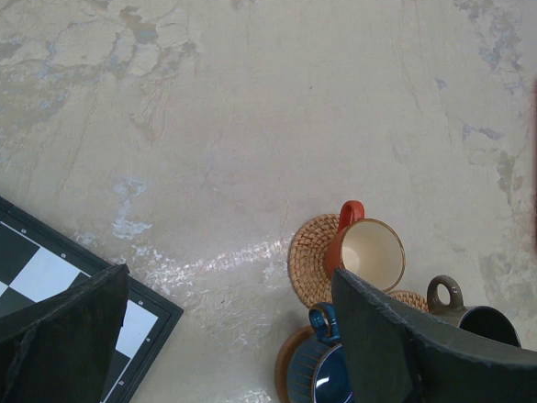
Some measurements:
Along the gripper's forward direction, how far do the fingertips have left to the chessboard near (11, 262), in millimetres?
73
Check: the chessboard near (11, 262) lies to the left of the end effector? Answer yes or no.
yes
